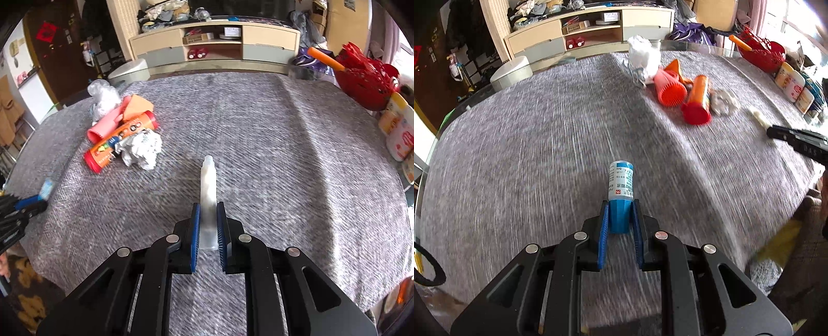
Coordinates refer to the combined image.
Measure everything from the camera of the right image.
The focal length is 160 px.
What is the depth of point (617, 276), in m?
0.098
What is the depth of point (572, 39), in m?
1.046
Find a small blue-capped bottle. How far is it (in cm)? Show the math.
Position in the image: (620, 184)
Edges: (618, 233), (622, 160)
Span in pixels = √((622 - 618)² + (233 - 160)²) = 73 px
Physical span ≈ 5.6 cm
Distance = focal length × physical span / span in pixels = 160 × 5.6 / 73 = 12.3 cm
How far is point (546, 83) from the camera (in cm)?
23.2
